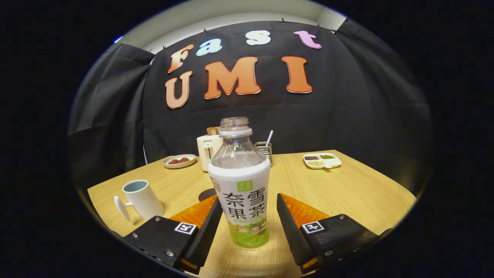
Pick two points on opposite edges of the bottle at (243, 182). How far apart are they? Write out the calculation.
Actual size ~ 4.9 cm
Edges: (212, 182), (268, 182)
Apparent size = 268 - 212 = 56 px
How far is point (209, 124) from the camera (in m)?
0.72
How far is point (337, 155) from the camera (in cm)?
49.5
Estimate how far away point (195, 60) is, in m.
0.67
